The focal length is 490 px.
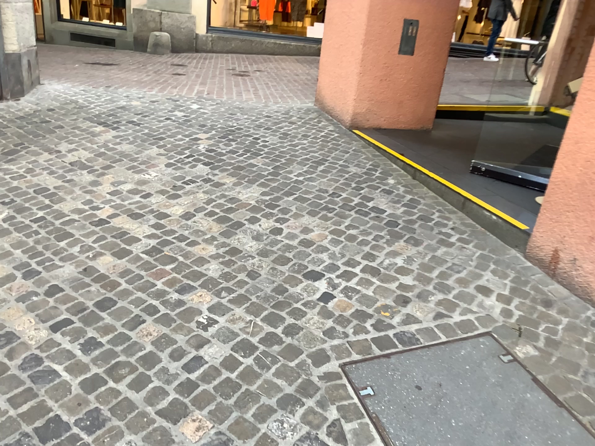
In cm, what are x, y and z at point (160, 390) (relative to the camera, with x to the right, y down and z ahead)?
(-48, 61, 180)

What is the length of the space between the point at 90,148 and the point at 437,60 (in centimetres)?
322

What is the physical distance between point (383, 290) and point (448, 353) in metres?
0.48

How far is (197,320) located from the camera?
85.0 inches

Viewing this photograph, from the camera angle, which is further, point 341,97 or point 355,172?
point 341,97

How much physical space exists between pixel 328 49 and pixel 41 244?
339cm

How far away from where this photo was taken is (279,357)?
1974 mm

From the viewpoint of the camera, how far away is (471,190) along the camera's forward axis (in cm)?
324

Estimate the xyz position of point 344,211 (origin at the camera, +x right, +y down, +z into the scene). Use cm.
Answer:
(33, -8, 318)

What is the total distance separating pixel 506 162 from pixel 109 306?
3.15m

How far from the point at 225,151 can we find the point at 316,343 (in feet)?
7.73

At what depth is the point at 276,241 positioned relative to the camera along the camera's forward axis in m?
2.81

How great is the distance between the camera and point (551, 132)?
4383mm

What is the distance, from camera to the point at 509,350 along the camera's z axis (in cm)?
207

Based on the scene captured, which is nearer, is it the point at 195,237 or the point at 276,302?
the point at 276,302

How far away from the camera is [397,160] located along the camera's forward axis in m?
3.97

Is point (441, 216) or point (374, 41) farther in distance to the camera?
point (374, 41)

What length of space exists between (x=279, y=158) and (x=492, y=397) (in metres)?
2.58

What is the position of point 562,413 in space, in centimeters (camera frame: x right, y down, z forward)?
(98, 69, 178)

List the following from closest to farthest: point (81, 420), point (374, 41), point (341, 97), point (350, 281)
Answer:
point (81, 420), point (350, 281), point (374, 41), point (341, 97)

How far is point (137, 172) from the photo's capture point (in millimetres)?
3590

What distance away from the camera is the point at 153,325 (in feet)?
6.95

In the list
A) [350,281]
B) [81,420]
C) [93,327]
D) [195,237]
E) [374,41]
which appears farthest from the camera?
[374,41]
